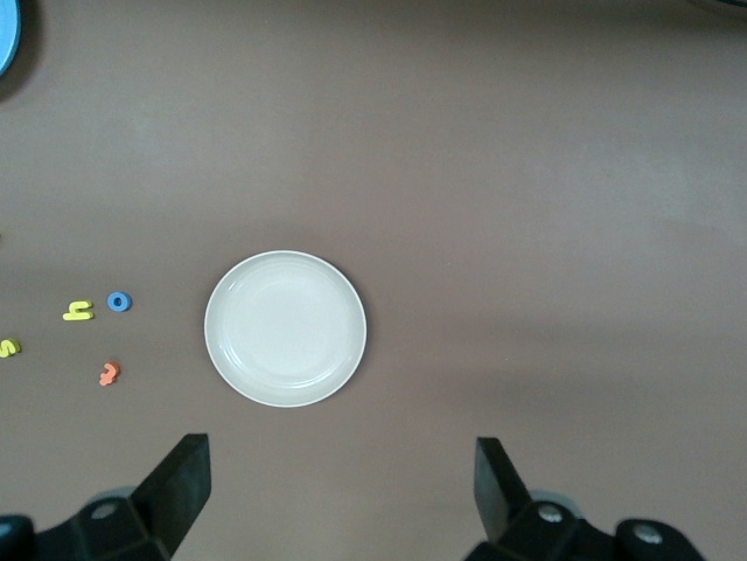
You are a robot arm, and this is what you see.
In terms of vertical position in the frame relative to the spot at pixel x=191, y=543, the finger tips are further up.
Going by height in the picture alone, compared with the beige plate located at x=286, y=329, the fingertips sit lower.
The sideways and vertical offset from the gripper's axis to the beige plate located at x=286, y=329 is 9.9 centimeters to the left and 4.7 centimeters down.
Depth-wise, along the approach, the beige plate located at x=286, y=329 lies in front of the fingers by 40.9 centimeters.
